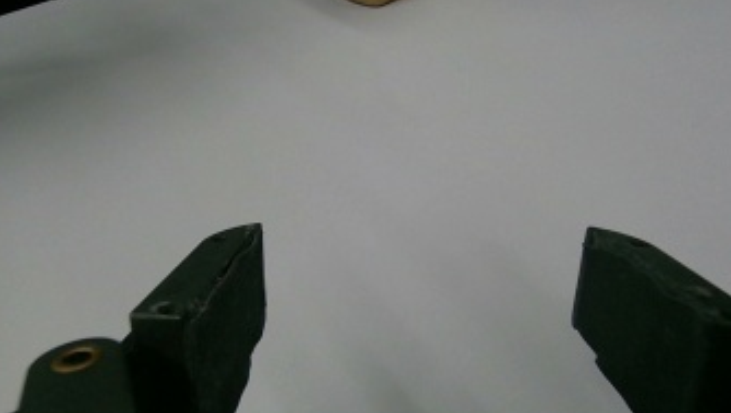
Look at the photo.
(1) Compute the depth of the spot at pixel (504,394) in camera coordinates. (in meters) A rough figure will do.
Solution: 0.16 m.
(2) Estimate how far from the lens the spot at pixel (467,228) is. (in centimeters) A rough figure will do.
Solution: 21 cm.
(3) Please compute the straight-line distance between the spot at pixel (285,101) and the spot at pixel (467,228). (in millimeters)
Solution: 156 mm.
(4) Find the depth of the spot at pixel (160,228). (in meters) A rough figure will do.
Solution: 0.24 m.
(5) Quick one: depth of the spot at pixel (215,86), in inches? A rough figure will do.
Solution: 13 in.
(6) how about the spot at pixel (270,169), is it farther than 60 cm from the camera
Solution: Nope.
